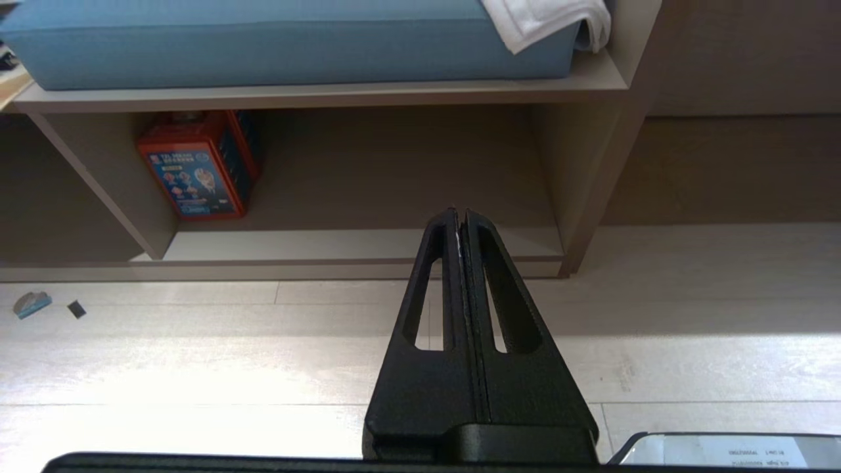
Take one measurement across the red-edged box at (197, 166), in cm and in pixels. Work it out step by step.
Actual size ~ 15.9 cm
Edge pixels: (158, 182), (239, 150)
Size in the image = sqrt((239 - 158)**2 + (182 - 150)**2) = 87 px
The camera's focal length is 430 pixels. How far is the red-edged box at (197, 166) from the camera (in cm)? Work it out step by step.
Distance = focal length * actual size / size in the image = 430 * 15.9 / 87 = 78.6 cm
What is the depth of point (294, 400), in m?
0.721
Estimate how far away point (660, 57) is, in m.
0.511
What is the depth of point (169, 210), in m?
0.841
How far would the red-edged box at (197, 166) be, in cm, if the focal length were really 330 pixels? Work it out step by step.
Distance = focal length * actual size / size in the image = 330 * 15.9 / 87 = 60.3 cm
